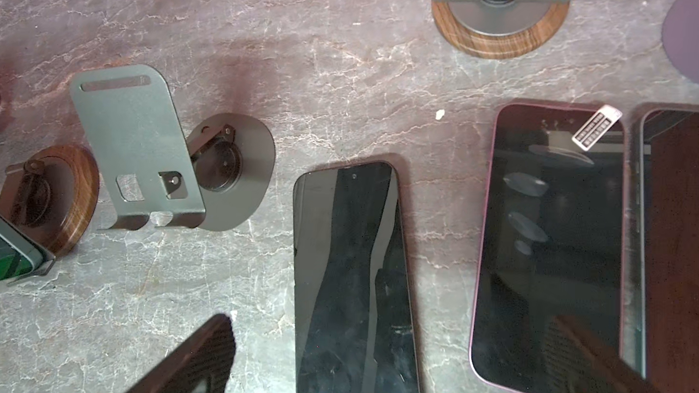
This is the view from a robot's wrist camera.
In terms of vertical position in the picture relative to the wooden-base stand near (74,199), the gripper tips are further down.
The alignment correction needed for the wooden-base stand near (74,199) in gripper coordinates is 0.24 metres to the left and 0.06 metres down.
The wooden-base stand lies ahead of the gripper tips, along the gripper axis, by 0.15 metres.
